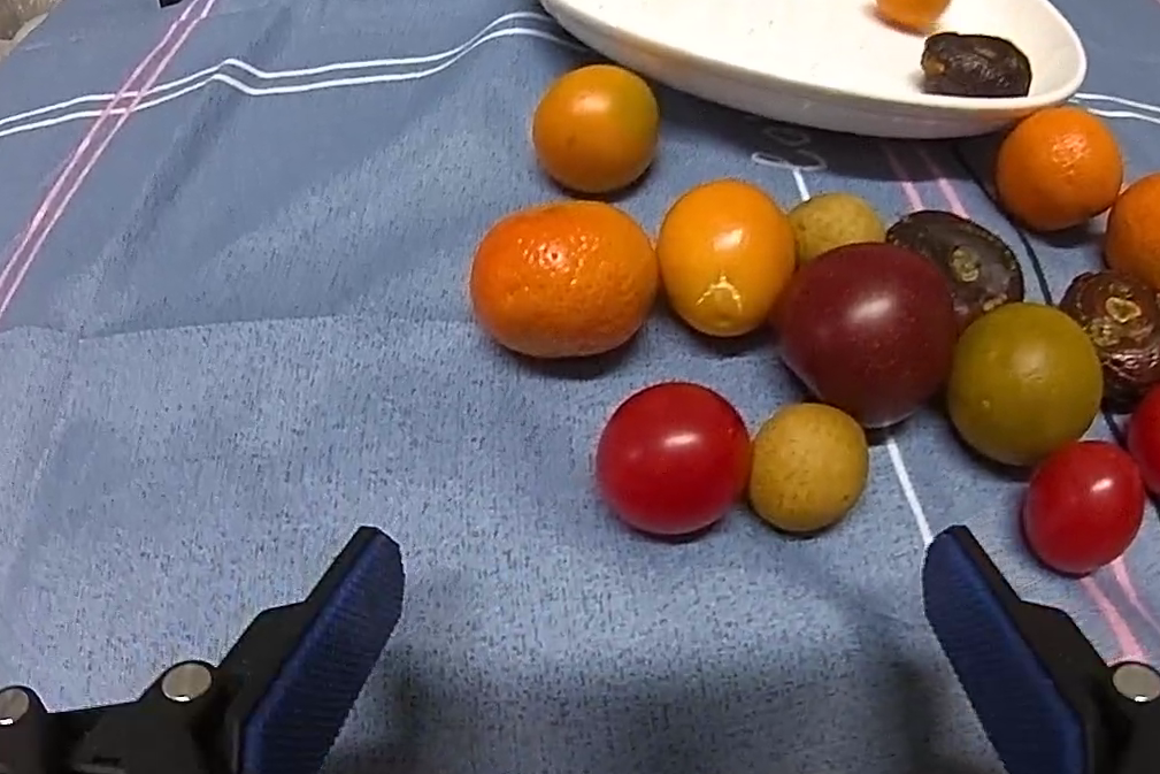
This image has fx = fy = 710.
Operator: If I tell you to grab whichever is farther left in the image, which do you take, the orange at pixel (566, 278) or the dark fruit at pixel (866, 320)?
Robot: the orange
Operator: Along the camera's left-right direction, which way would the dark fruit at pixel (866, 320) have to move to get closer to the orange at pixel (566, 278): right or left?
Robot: left
